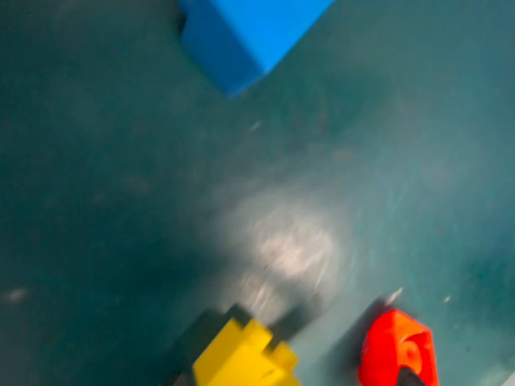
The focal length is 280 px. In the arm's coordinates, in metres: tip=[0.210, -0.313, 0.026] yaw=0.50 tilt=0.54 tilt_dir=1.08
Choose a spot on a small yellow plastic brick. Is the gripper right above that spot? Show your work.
Small yellow plastic brick: at (246, 377)
Going straight down, the gripper lands at: (285, 370)
Error right in the image ≈ -0.014 m
Error up in the image ≈ 0.002 m
Image right, in the arm's axes = (cos(yaw), sin(yaw)) = (cos(0.50), sin(0.50)) = (0.878, 0.479)
Image up, in the arm's axes = (-sin(yaw), cos(yaw)) = (-0.479, 0.878)
Move = error right × image right + error up × image up = -0.014 × (0.878, 0.479) + 0.002 × (-0.479, 0.878) = (-0.013, -0.005) m
Target = tip + move = (0.210, -0.313) + (-0.013, -0.005) = (0.197, -0.318) m
Distance to move = √((-0.013)² + (-0.005)²) = 0.014 m
Lined up (within 0.02 m)? 0.014 < 0.02, so yes
